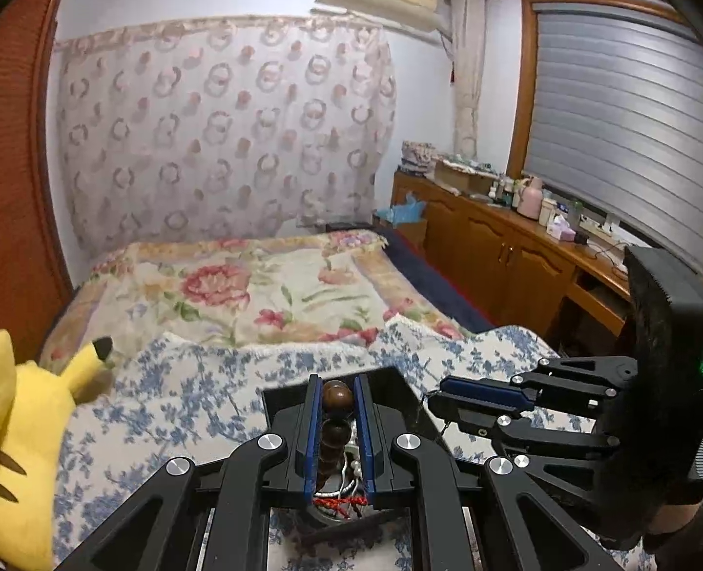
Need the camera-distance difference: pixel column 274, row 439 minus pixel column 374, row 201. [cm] -215.9
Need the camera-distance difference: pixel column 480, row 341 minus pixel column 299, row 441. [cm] 33.6
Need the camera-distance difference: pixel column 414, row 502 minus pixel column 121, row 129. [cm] -119.3
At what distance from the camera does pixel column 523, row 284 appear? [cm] 132.7
